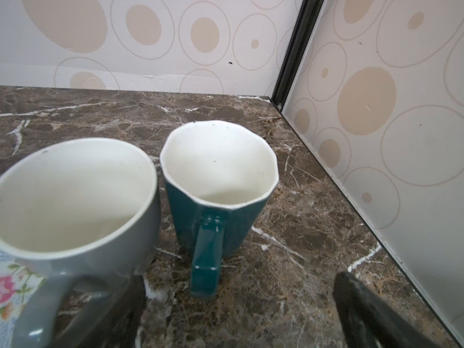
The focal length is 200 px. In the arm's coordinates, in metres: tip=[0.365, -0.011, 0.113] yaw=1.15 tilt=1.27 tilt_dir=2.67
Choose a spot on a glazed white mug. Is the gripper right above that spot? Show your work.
Glazed white mug: pixel (72, 207)
Spot straight below the gripper: (217, 327)
Offset right in the picture ≈ -0.114 m
Offset up in the picture ≈ 0.051 m
Picture right, in the arm's axes = (cos(yaw), sin(yaw)) = (cos(1.15), sin(1.15)) = (0.408, 0.913)
Picture up, in the arm's axes = (-sin(yaw), cos(yaw)) = (-0.913, 0.408)
Move = offset right × picture right + offset up × picture up = -0.114 × (0.408, 0.913) + 0.051 × (-0.913, 0.408) = (-0.093, -0.083) m
Target = tip + move = (0.365, -0.011) + (-0.093, -0.083) = (0.272, -0.094) m
Length of the move = √((-0.093)² + (-0.083)²) = 0.125 m
Lined up (within 0.02 m)? 0.125 ≥ 0.02, so no
